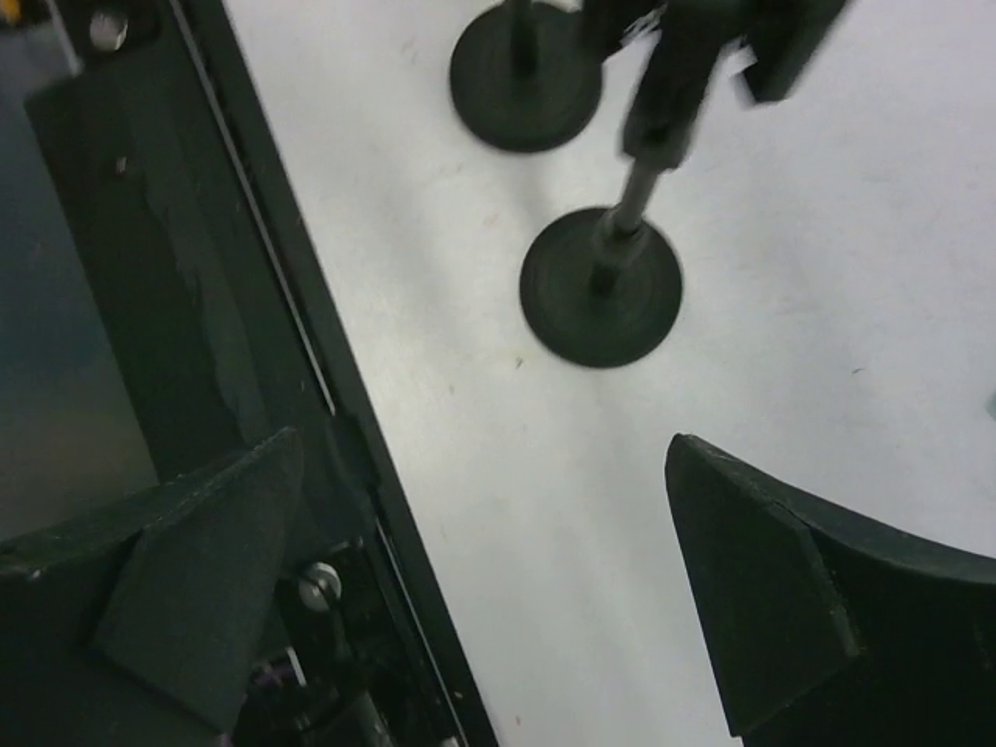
So if I just push forward from here, do I pass within 50 mm of the stand located at (523, 81)? Return a boolean.
Answer: False
What is the projected distance from the fingertips to the stand located at (523, 81) along the approach direction?
Answer: About 340 mm along the axis.
